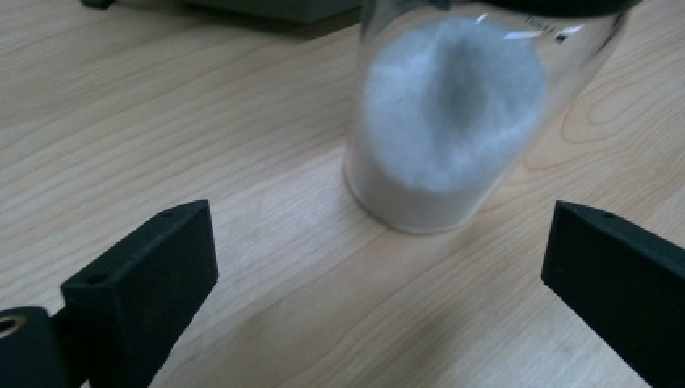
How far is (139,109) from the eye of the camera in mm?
135

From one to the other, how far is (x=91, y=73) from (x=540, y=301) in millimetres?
188

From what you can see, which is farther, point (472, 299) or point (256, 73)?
point (256, 73)

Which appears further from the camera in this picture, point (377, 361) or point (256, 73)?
point (256, 73)

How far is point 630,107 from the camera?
0.160m

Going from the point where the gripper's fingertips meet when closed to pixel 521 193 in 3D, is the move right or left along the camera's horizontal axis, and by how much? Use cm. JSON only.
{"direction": "right", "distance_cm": 5.7}

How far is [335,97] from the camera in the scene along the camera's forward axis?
0.148m

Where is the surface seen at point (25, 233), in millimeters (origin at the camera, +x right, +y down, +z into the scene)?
(-95, 12, 105)

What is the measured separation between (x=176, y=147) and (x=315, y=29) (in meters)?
0.091

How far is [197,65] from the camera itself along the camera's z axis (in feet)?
0.495

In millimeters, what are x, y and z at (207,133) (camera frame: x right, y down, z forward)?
(-51, -23, 132)

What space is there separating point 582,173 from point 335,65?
0.367 ft

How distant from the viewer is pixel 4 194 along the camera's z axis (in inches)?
4.33

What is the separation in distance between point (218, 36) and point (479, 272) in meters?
0.150

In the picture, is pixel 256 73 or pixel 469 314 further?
pixel 256 73

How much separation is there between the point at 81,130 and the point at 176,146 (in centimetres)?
3.5

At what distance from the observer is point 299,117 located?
140mm

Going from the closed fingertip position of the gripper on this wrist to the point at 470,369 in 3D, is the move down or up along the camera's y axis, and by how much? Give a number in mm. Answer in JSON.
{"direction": "down", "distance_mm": 41}

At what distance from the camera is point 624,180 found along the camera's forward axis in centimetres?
13.7

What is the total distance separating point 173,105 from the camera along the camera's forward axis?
137 millimetres

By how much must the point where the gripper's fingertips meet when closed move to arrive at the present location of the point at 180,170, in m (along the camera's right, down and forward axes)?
(-0.066, -0.016, 0.008)

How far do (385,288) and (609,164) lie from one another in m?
0.109

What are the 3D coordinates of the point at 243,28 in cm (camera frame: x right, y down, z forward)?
(-4.8, -7.9, 16.7)

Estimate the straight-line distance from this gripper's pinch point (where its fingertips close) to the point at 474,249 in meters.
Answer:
0.036

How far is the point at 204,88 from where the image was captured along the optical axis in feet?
0.472
